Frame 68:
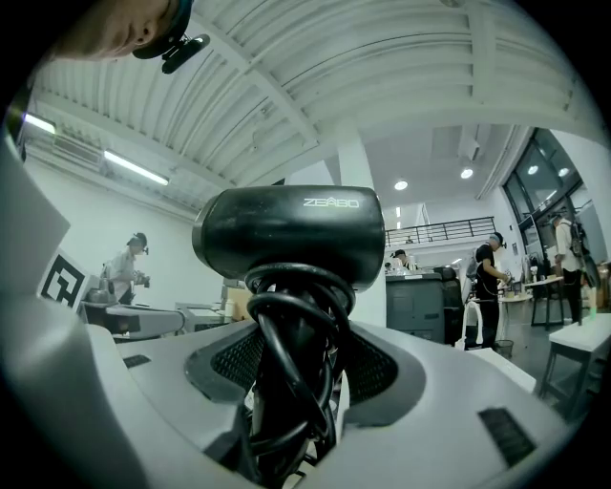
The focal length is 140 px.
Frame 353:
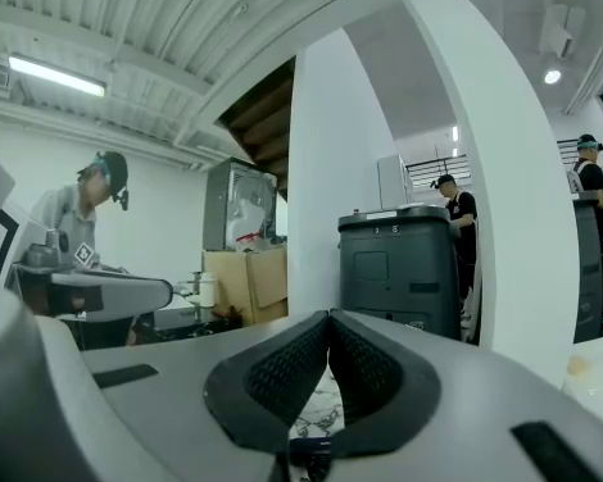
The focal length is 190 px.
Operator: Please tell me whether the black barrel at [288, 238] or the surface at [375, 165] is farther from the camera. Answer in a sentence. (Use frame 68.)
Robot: Between the black barrel at [288, 238] and the surface at [375, 165], the greater distance from the camera belongs to the surface at [375, 165].
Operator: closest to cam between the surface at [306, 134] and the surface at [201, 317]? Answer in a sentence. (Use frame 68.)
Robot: Between the surface at [306, 134] and the surface at [201, 317], the lens is nearest to the surface at [201, 317].
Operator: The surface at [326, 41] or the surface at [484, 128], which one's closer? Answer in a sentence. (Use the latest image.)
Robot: Looking at the surface at [484, 128] and the surface at [326, 41], the camera sits closer to the surface at [484, 128].
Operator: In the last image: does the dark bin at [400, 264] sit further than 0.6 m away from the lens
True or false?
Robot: true
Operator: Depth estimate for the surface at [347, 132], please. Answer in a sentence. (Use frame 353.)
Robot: The scene depth at the surface at [347, 132] is 1.45 m.
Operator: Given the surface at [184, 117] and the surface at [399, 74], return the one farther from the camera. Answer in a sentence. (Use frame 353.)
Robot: Between the surface at [184, 117] and the surface at [399, 74], the object deeper in the scene is the surface at [399, 74].
